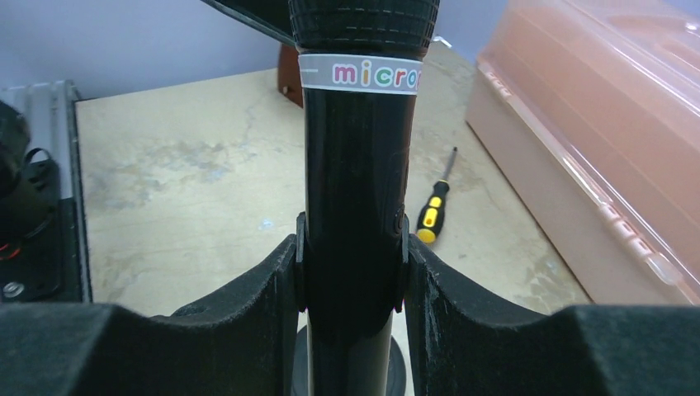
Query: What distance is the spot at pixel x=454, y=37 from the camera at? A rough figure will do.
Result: I'd say 31 in.
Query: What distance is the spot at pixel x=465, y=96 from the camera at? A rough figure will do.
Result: I'd say 26 in.
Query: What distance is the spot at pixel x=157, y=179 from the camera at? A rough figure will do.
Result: I'd say 18 in.
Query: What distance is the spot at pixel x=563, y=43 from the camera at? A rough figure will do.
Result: I'd say 15 in.
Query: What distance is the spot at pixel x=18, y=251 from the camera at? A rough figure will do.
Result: I'd say 14 in.
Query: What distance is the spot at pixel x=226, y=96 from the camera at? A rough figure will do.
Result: I'd say 23 in.
